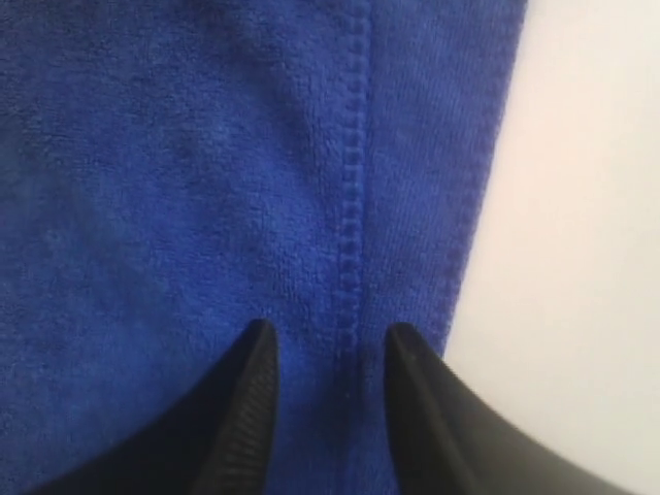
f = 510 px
The fingertips would draw even with the blue towel at (219, 164) after a forward move of 26 mm.
In the plane at right angles to the fingers, the tool must move to align with the blue towel at (219, 164) by 27 mm to the left and 41 mm up.
